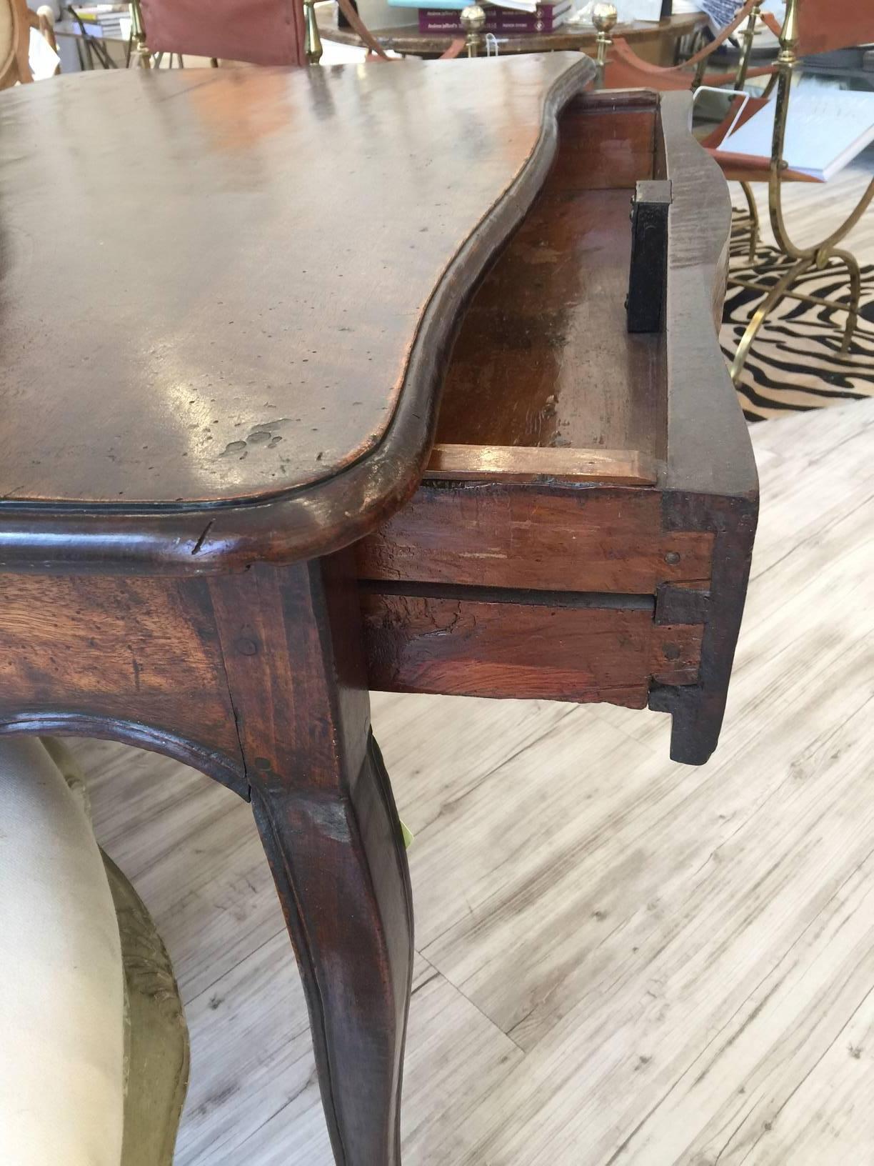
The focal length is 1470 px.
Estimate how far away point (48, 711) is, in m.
0.98
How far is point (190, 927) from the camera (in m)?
1.63
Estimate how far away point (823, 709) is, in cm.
189.2
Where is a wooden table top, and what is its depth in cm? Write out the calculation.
Position in the image: (508, 42)
Edge pixels: (323, 35), (704, 25)
Span in pixels = sqrt((704 - 323)^2 + (35 - 25)^2) = 381 px
True span ≈ 90.0 cm
Distance from the camera = focal length * true span / span in pixels = 1470 * 90.0 / 381 = 347.2 cm
